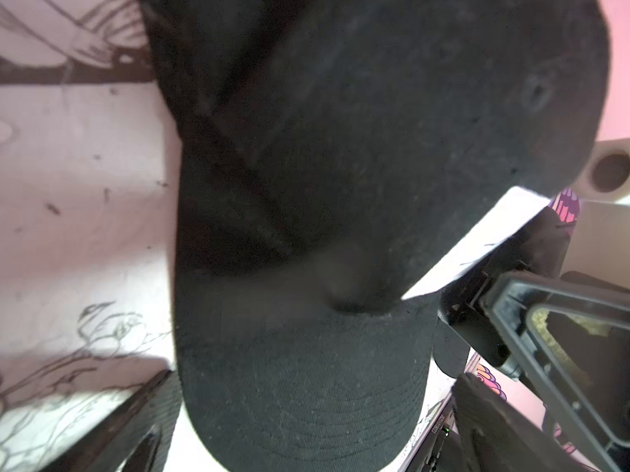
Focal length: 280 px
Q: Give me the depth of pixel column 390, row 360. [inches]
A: around 5.2 inches
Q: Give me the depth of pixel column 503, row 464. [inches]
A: around 3.1 inches
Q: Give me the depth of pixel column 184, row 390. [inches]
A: around 3.9 inches
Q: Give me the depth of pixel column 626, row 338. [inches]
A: around 4.2 inches
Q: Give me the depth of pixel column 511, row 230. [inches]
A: around 3.4 inches
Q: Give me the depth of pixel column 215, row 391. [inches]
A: around 4.1 inches
